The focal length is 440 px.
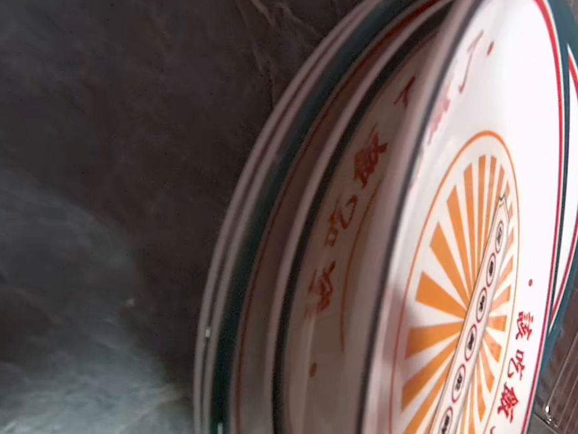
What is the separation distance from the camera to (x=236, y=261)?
0.290 feet

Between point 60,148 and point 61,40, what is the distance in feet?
0.058

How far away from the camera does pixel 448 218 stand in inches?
4.67

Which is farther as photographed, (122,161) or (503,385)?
(503,385)

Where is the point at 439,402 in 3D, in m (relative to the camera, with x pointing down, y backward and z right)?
(0.052, -0.124, 0.045)

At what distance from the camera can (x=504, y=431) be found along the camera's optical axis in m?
0.176

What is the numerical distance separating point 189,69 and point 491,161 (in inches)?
3.50

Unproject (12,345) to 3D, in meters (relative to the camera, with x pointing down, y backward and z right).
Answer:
(0.023, -0.100, -0.049)

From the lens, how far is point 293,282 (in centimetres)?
9.3

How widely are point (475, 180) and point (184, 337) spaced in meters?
0.090

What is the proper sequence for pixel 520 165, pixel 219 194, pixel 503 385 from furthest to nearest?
pixel 503 385
pixel 520 165
pixel 219 194

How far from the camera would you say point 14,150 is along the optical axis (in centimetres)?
9.4

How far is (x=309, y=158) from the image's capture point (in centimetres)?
9.2

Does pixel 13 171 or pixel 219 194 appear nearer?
pixel 13 171

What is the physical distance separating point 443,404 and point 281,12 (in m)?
0.111

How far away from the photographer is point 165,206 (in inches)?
4.32

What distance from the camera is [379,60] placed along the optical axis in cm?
9.4

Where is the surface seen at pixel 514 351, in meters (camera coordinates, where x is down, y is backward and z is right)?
(0.056, -0.176, 0.099)

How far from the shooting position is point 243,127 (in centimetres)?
11.6

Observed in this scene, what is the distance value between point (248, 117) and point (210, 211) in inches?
0.91

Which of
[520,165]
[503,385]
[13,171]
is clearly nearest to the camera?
[13,171]

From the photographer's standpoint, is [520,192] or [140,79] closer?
[140,79]
